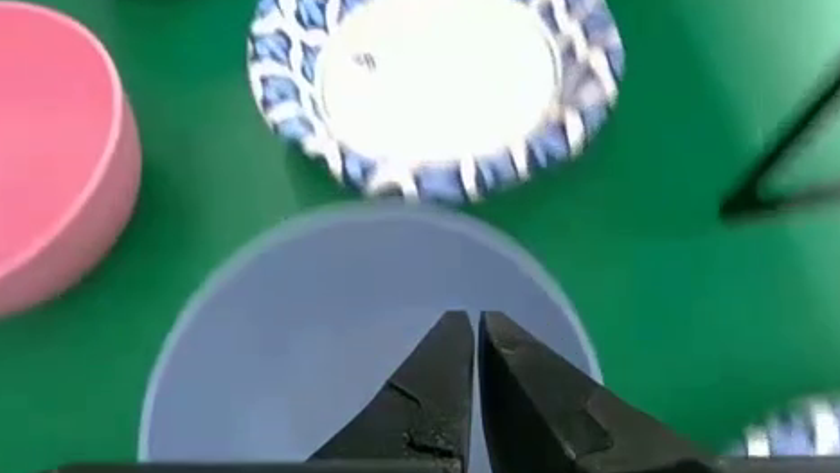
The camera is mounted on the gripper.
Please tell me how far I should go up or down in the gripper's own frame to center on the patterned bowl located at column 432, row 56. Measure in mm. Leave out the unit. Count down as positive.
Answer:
-39
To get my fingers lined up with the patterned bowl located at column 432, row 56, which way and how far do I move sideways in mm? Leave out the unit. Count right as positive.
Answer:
-10
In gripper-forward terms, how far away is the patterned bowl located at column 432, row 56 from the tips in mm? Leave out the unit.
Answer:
254
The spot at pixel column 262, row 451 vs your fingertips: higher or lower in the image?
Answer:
lower
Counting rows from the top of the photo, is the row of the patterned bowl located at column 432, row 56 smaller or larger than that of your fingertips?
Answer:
smaller
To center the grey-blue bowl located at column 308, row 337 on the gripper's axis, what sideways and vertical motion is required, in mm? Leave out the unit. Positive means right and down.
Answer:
-60, 63
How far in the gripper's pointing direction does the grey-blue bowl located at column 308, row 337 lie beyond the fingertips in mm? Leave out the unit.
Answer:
115
